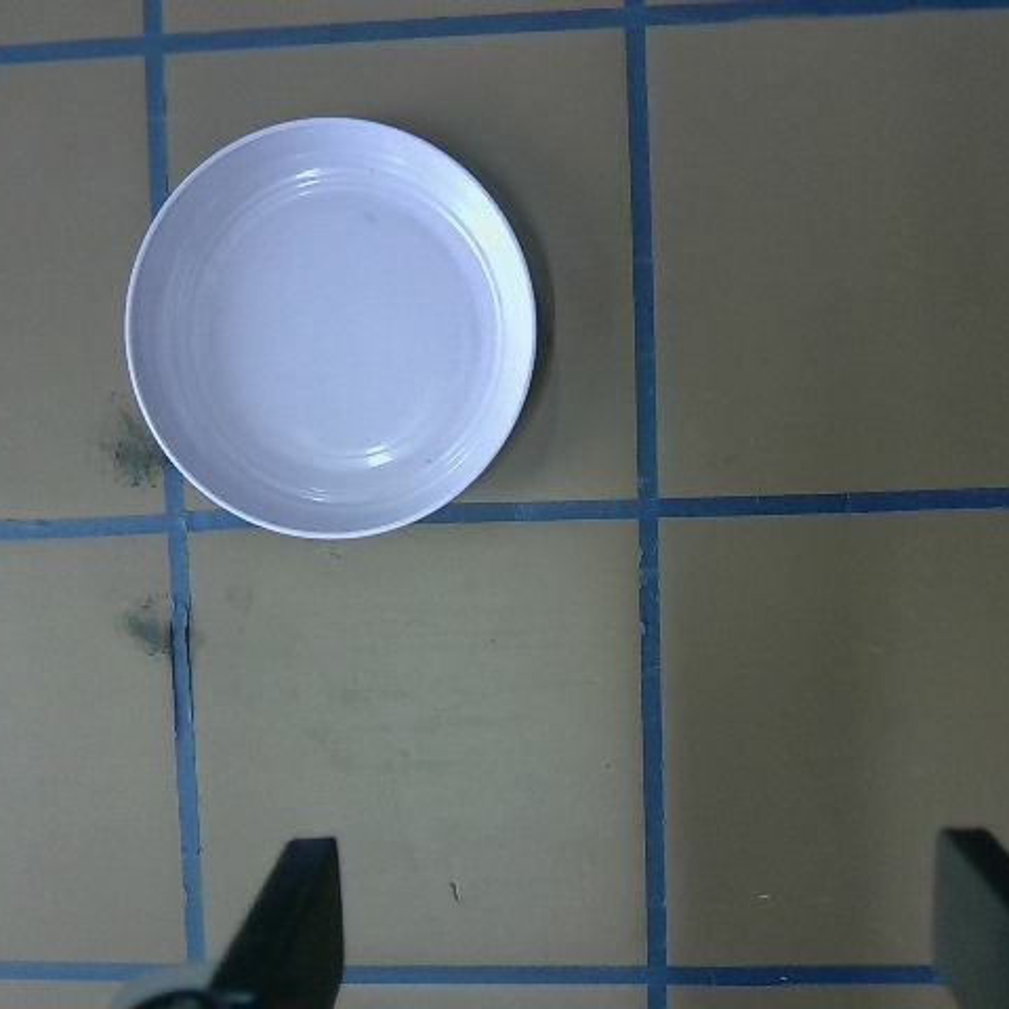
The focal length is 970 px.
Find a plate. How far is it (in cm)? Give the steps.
Location: (331, 314)
Edge pixels: (331, 118), (331, 537)
Span in the image = 537 - 118 = 419 px
True span ≈ 19.8 cm
Distance = focal length × true span / span in the image = 970 × 19.8 / 419 = 45.8 cm
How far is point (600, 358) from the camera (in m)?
0.480
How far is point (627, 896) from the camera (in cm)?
49.4
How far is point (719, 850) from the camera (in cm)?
49.0
